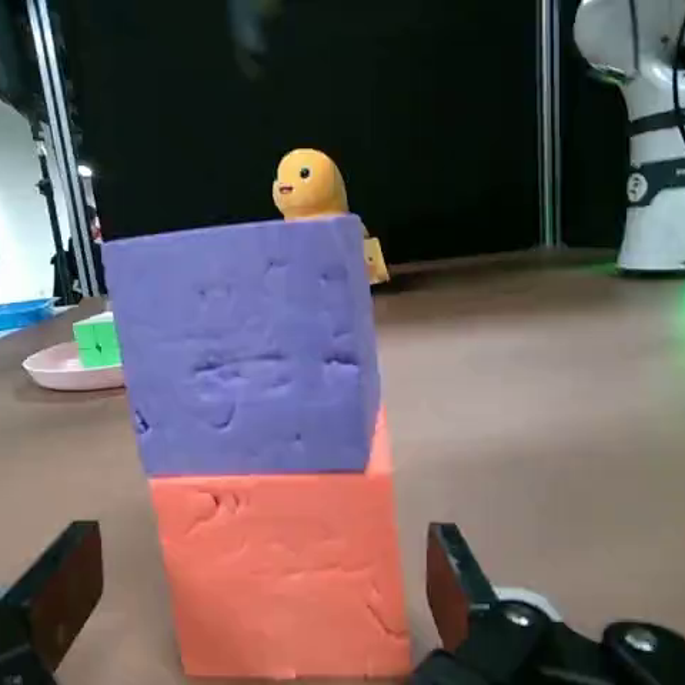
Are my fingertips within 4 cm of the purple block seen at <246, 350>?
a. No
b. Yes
a
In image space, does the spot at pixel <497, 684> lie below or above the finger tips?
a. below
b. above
a
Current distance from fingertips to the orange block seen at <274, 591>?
0.7 in
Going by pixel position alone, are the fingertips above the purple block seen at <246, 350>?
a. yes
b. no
b
